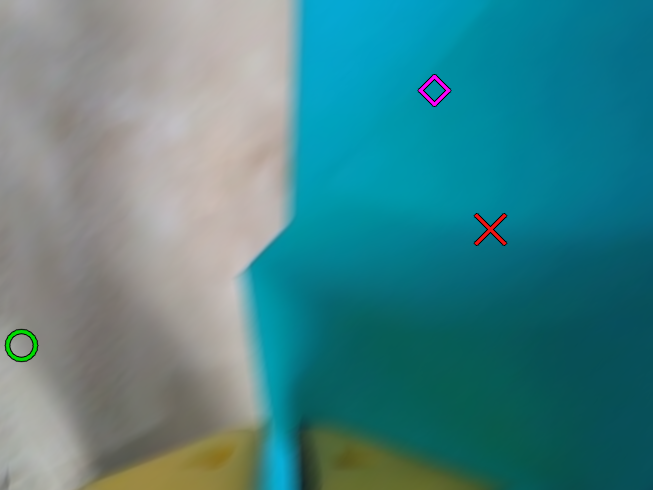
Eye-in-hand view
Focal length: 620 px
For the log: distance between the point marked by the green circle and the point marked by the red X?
~8.6 in.
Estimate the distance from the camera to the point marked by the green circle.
~9.2 in.
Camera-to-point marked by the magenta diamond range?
~2.7 in.
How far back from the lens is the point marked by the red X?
~2.6 in.
